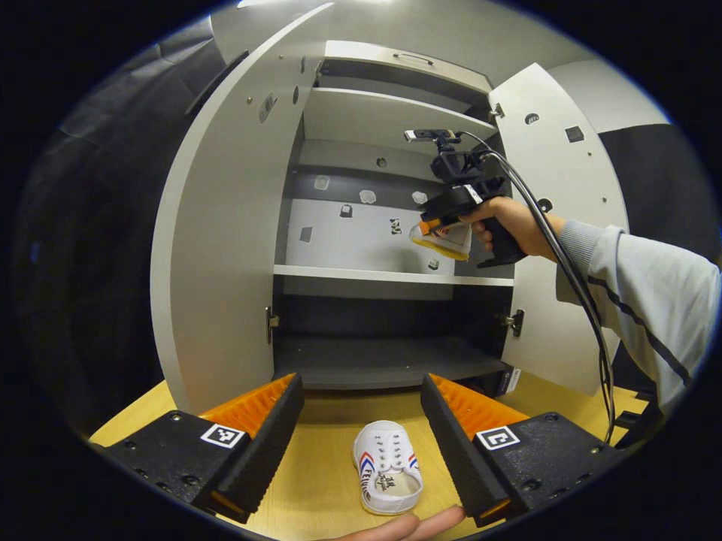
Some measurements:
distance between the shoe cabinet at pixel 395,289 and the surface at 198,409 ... 0.57m
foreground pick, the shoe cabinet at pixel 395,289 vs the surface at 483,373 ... the surface at 483,373
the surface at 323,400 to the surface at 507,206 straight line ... 0.52m
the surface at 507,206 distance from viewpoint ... 0.25m
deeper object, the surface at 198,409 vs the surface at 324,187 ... the surface at 324,187
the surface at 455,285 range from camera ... 0.66m
